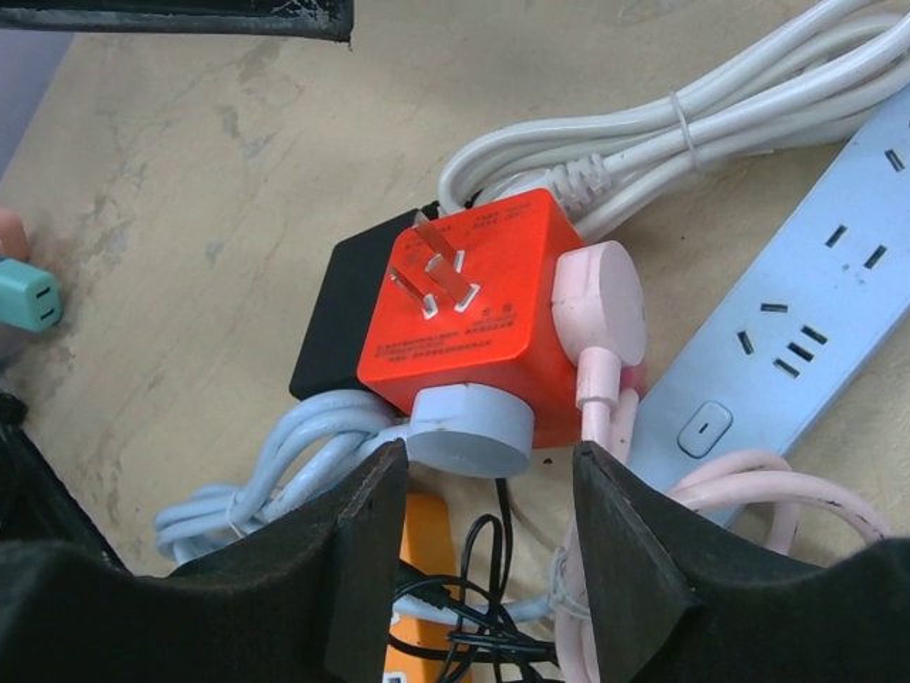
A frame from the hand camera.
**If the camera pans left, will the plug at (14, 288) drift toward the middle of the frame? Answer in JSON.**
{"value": "yes"}

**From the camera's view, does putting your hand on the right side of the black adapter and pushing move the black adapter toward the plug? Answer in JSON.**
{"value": "yes"}

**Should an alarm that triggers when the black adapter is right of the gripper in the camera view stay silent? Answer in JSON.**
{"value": "yes"}

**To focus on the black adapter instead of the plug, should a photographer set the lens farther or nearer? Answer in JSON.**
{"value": "nearer"}

